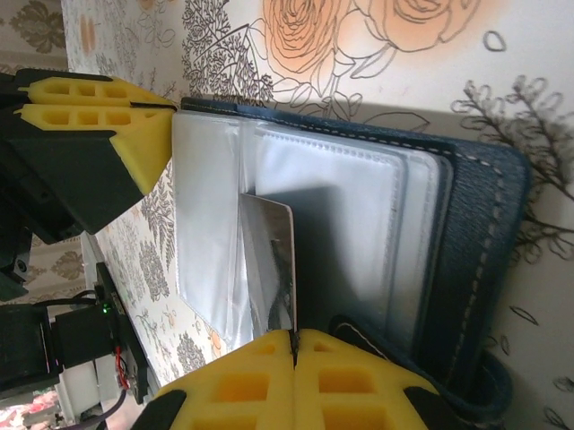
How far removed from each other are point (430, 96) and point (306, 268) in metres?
0.06

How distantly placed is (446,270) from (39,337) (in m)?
0.43

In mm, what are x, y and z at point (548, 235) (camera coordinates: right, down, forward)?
(45, 4, 60)

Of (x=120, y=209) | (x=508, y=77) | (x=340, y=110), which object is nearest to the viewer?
(x=508, y=77)

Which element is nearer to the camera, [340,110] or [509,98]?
[509,98]

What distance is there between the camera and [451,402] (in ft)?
0.21

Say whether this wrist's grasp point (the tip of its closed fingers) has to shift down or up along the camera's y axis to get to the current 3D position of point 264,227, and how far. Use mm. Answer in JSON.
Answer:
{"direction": "up", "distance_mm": 31}

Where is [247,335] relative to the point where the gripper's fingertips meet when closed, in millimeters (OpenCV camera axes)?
(-18, 12, 43)

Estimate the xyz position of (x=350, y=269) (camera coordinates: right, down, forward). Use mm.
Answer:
(16, 14, 90)

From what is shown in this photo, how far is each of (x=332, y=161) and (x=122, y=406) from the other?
22.47 inches

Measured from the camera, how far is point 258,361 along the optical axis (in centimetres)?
7.3

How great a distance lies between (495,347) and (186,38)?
0.559 feet

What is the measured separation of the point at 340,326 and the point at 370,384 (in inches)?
1.00

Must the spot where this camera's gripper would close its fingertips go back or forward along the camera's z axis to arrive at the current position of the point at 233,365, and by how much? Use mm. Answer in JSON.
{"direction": "back", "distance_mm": 21}

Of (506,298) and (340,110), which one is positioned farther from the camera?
(340,110)

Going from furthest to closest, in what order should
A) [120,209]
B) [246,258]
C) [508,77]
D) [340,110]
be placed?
[120,209] > [246,258] > [340,110] > [508,77]

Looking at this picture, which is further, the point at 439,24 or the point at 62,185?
the point at 62,185

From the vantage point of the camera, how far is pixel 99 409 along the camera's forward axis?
33.07 inches

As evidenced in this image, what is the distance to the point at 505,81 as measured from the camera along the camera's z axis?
0.204ft

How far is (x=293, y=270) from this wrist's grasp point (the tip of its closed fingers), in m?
0.02

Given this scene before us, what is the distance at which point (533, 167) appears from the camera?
6.1 cm

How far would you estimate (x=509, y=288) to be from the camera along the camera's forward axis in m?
0.07

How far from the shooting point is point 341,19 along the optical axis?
0.09m

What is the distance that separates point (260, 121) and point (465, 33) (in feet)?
0.21

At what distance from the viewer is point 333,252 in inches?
3.69

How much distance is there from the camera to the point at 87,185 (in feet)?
0.49

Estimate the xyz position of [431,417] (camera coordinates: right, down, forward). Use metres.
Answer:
(0.023, 0.032, 0.055)
